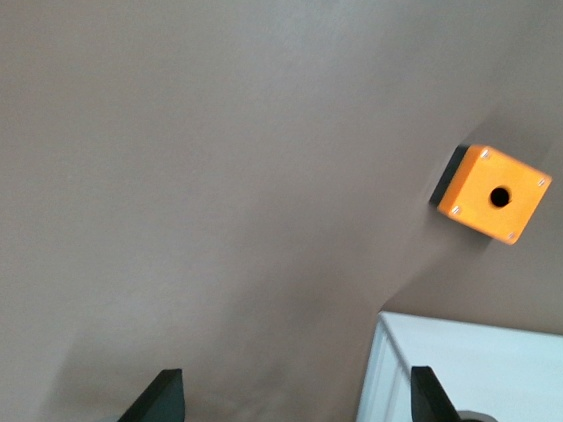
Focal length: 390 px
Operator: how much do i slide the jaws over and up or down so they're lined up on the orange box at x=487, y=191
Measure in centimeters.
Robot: 16.9 to the right; 7.6 up
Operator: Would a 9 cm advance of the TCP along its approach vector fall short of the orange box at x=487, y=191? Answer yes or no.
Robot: Yes.
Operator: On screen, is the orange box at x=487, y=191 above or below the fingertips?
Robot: Above.
